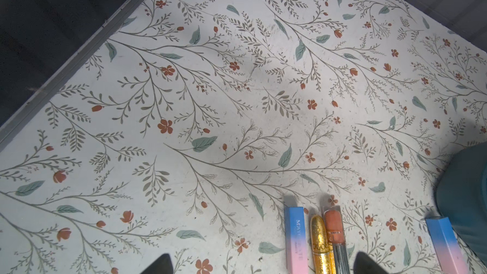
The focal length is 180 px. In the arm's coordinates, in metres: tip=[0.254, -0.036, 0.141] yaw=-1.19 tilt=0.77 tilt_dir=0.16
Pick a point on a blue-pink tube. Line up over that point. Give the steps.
Blue-pink tube: at (294, 240)
Going straight down, the gripper lands at: (238, 235)
Offset right in the image ≈ 0.062 m
Offset up in the image ≈ -0.004 m
Image right, in the arm's axes = (cos(yaw), sin(yaw)) = (cos(-1.19), sin(-1.19)) = (0.372, -0.928)
Image up, in the arm's axes = (-sin(yaw), cos(yaw)) = (0.928, 0.372)
Move = offset right * image right + offset up * image up = 0.062 * (0.372, -0.928) + (-0.004) * (0.928, 0.372) = (0.019, -0.059) m
Target = tip + move = (0.254, -0.036) + (0.019, -0.059) = (0.273, -0.095) m
Length of the move = sqrt(0.019^2 + (-0.059)^2) = 0.062 m
Lined up to begin with (within 0.02 m)? 0.062 >= 0.02, so no
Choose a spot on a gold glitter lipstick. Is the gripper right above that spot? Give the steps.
Gold glitter lipstick: at (321, 250)
Going straight down, the gripper lands at: (238, 235)
Offset right in the image ≈ 0.095 m
Offset up in the image ≈ -0.015 m
Image right, in the arm's axes = (cos(yaw), sin(yaw)) = (cos(-1.19), sin(-1.19)) = (0.372, -0.928)
Image up, in the arm's axes = (-sin(yaw), cos(yaw)) = (0.928, 0.372)
Move = offset right * image right + offset up * image up = 0.095 * (0.372, -0.928) + (-0.015) * (0.928, 0.372) = (0.021, -0.094) m
Target = tip + move = (0.254, -0.036) + (0.021, -0.094) = (0.275, -0.130) m
Length of the move = sqrt(0.021^2 + (-0.094)^2) = 0.096 m
Lined up (within 0.02 m)? 0.096 >= 0.02, so no
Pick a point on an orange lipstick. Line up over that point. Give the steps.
Orange lipstick: at (336, 232)
Going straight down, the gripper lands at: (238, 235)
Offset right in the image ≈ 0.115 m
Offset up in the image ≈ 0.002 m
Image right, in the arm's axes = (cos(yaw), sin(yaw)) = (cos(-1.19), sin(-1.19)) = (0.372, -0.928)
Image up, in the arm's axes = (-sin(yaw), cos(yaw)) = (0.928, 0.372)
Move = offset right * image right + offset up * image up = 0.115 * (0.372, -0.928) + 0.002 * (0.928, 0.372) = (0.045, -0.106) m
Target = tip + move = (0.254, -0.036) + (0.045, -0.106) = (0.299, -0.142) m
Length of the move = sqrt(0.045^2 + (-0.106)^2) = 0.115 m
Lined up to begin with (within 0.02 m)? 0.115 >= 0.02, so no
